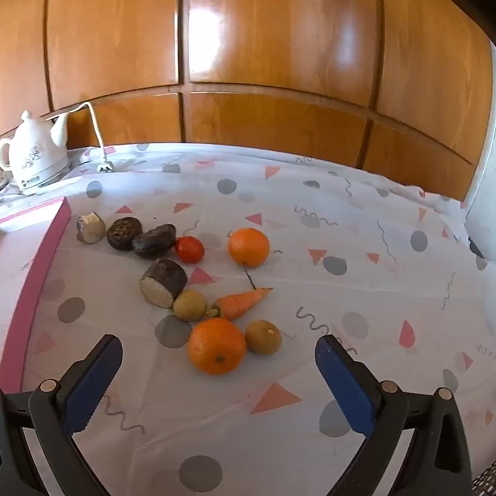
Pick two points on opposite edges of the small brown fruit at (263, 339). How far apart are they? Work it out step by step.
Real size ≈ 2.6 cm
Edges: (263, 319), (263, 354)
Apparent size = 354 - 319 = 35 px
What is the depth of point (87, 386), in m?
0.070
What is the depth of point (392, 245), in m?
0.269
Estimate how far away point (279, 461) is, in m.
0.109
